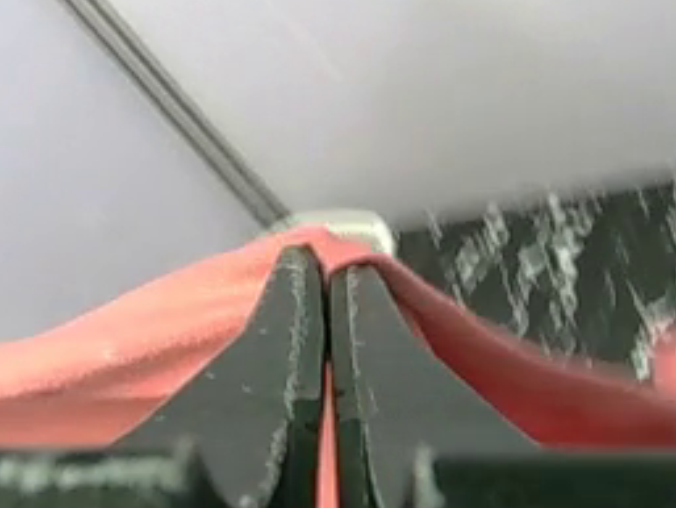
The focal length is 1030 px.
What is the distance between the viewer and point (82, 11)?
1159 mm

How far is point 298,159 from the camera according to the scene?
1.262 meters

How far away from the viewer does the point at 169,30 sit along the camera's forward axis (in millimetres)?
1165

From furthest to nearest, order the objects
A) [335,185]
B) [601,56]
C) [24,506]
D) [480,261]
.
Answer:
[335,185], [480,261], [601,56], [24,506]

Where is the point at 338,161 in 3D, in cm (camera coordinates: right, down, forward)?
(0.0, -11.2, 123.9)

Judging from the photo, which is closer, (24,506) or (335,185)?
(24,506)

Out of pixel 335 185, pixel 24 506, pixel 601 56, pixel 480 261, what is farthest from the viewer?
pixel 335 185

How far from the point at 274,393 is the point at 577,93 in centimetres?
97.4

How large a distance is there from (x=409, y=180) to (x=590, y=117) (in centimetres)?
25.4

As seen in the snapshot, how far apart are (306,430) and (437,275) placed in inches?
44.00

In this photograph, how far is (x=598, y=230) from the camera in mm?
1080

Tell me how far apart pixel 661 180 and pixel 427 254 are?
294 millimetres

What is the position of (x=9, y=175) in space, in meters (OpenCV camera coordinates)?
(-0.347, -0.084, 1.086)

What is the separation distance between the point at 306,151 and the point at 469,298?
274mm

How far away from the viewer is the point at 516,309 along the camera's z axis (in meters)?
1.079

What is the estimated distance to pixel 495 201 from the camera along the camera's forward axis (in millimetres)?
1196

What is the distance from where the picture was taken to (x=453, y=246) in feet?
3.976

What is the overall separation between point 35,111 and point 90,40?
0.120 m

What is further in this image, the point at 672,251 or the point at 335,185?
the point at 335,185

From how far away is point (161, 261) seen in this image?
4.015 feet

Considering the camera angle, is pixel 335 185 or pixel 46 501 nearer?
pixel 46 501

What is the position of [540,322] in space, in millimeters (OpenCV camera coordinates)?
(202, 67, 1042)

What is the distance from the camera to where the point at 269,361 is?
10.3cm
